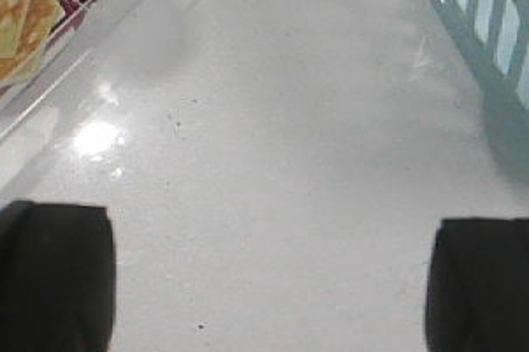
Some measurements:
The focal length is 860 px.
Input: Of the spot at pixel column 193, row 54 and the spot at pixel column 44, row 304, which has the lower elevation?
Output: spot at pixel column 193, row 54
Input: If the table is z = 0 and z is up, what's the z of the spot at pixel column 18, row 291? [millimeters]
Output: 270
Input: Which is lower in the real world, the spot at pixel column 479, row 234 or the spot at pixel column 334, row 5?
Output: spot at pixel column 334, row 5
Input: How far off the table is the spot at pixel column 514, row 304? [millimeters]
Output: 270
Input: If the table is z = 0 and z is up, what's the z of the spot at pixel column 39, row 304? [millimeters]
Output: 271
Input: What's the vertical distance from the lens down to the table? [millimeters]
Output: 362
